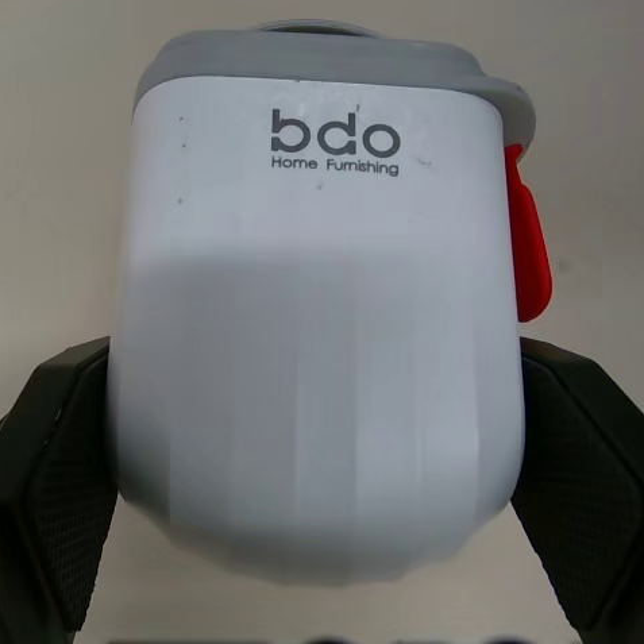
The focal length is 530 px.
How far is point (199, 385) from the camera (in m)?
0.069
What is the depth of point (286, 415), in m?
0.067
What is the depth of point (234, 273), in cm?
7.3
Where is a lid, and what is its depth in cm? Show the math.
Position in the image: (315, 50)
Edges: (160, 52), (529, 97)
Size in the image = sqrt((529 - 160)^2 + (97 - 52)^2) = 372 px
Real size: about 6.1 cm
Distance from the camera = focal length * real size / size in the image = 530 * 6.1 / 372 = 8.7 cm
